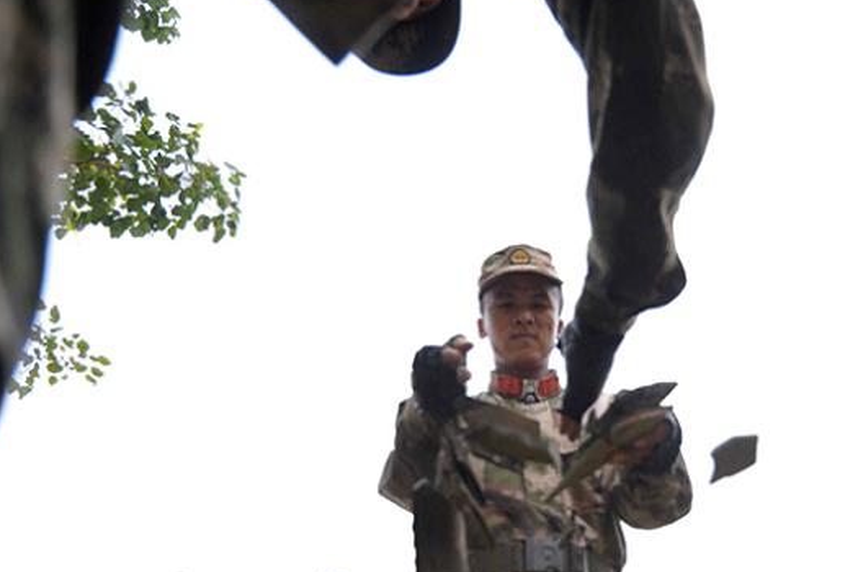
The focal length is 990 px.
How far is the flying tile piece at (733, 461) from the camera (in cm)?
226.6
